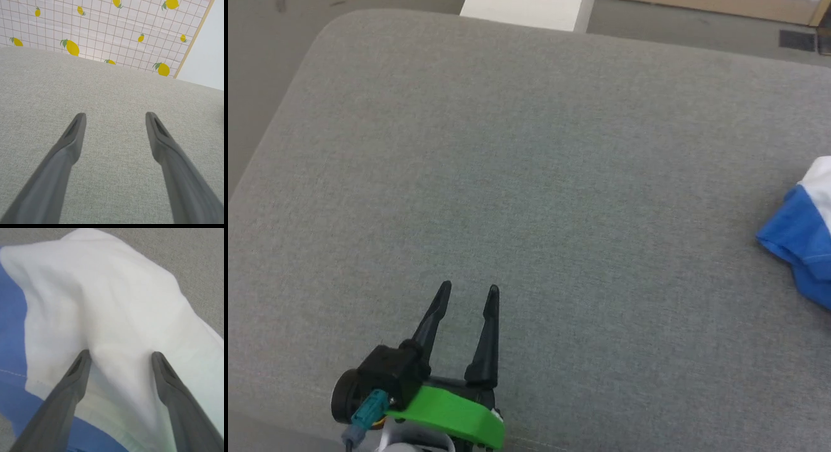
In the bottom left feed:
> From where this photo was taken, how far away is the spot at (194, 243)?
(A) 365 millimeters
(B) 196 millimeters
B
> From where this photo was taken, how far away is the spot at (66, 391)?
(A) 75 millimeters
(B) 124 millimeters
A
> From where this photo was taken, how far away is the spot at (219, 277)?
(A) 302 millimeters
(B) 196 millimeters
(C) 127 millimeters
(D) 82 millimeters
B
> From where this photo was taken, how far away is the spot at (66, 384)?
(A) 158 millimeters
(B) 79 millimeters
B
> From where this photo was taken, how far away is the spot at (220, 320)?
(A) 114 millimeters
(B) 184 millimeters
B
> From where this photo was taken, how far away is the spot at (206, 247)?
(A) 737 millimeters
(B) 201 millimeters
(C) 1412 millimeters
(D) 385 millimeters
B
